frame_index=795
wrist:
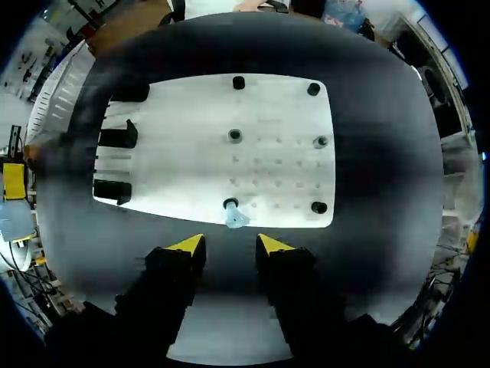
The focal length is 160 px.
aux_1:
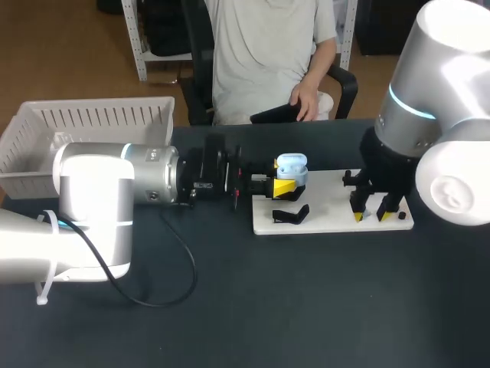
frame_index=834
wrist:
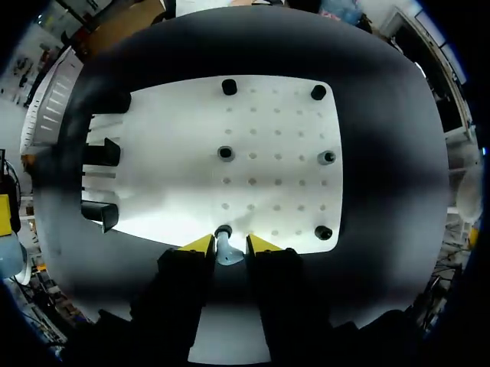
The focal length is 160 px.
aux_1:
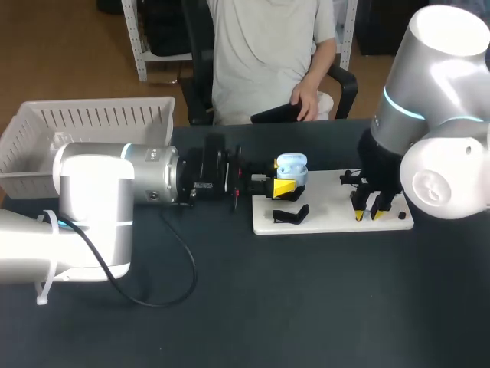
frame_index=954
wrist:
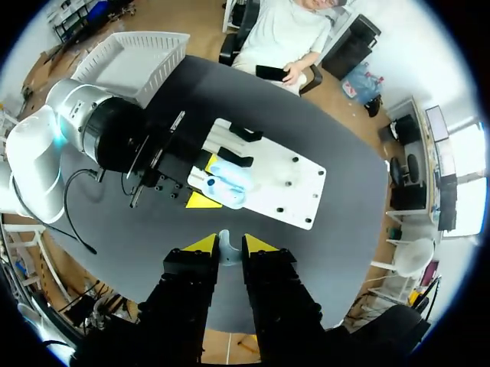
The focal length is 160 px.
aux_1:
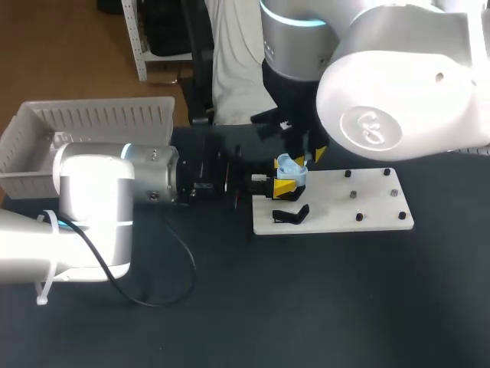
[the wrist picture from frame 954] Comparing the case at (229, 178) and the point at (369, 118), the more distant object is the point at (369, 118).
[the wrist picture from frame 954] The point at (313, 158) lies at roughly 37.7cm from the camera.
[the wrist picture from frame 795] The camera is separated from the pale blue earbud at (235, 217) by 11.3cm.
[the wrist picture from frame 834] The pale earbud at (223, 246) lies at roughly 9.1cm from the camera.
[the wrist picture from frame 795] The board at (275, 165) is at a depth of 14.4cm.
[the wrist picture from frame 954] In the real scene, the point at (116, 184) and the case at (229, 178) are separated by 28.6cm, point to point.
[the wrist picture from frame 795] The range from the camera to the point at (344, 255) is 13.7cm.
